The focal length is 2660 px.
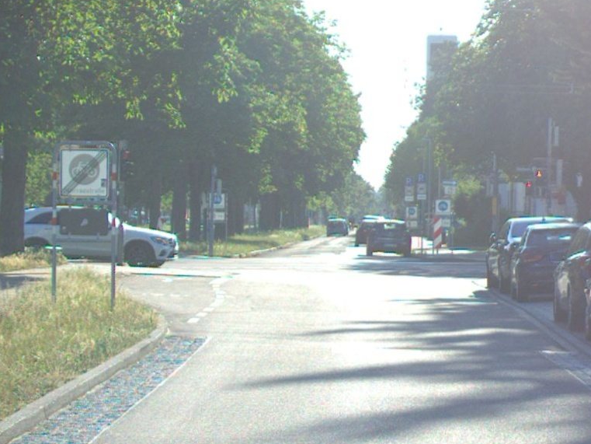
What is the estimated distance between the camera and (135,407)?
19.7m

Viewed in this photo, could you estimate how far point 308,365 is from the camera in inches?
986

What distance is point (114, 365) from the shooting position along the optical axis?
76.3 ft

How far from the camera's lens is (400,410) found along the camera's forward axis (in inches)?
781

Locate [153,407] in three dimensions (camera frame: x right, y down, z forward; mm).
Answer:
(-1046, 1353, 19619)

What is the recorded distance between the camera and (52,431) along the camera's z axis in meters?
17.8

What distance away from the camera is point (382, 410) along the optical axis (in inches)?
778

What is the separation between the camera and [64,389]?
803 inches

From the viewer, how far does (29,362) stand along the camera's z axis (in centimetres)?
2142

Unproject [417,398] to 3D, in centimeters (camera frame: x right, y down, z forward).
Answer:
(97, 139, 2108)

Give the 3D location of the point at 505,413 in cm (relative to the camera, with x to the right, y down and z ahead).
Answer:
(155, 140, 1957)

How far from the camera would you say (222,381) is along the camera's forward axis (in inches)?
886
